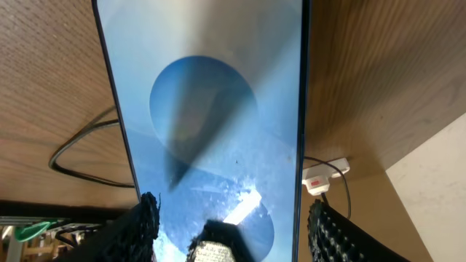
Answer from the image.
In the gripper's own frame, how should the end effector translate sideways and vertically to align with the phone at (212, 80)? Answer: 0.7 cm to the left, then 5.2 cm up
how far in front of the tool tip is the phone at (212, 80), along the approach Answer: 1.1 cm
